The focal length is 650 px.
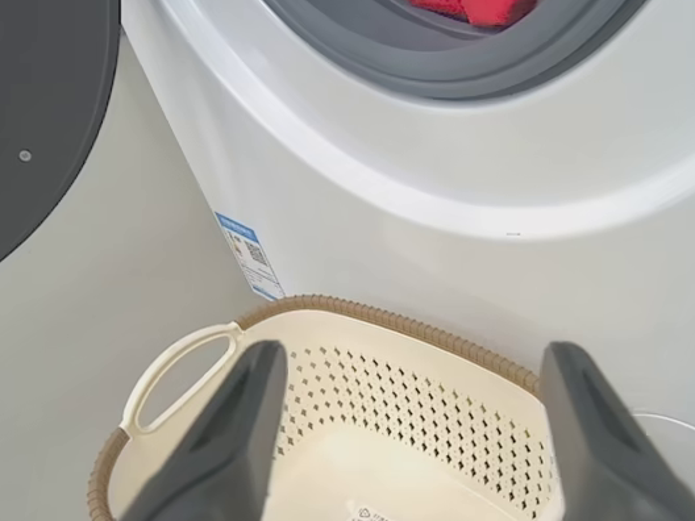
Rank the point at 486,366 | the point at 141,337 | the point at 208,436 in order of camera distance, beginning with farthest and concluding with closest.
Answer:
1. the point at 141,337
2. the point at 486,366
3. the point at 208,436

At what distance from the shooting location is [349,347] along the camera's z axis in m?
0.511

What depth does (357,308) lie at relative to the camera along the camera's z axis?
484 mm

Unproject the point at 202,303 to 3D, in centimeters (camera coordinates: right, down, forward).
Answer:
(-16.7, 5.0, 76.3)

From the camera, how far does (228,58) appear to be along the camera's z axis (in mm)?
472

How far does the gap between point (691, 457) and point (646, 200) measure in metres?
0.179

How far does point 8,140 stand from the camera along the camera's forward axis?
0.444 meters

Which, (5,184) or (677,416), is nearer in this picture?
(677,416)

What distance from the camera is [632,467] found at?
0.241 ft

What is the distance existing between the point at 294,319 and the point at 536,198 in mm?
235

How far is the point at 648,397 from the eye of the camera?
35.9cm

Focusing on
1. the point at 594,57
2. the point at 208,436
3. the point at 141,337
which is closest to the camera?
the point at 208,436

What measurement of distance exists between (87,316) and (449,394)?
46.2 cm

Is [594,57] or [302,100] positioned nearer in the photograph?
[594,57]

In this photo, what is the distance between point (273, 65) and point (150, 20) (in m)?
0.116

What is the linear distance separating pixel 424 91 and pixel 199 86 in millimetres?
215

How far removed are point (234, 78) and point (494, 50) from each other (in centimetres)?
22.6

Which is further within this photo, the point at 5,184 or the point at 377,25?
the point at 5,184

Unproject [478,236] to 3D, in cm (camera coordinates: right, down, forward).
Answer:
(7.8, -1.4, 37.6)

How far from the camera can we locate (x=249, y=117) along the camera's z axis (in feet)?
1.564

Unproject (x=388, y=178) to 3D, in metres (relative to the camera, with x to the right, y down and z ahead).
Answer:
(0.028, -0.055, 0.432)

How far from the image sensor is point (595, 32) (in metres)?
0.268

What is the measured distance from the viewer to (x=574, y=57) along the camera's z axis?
28.6cm
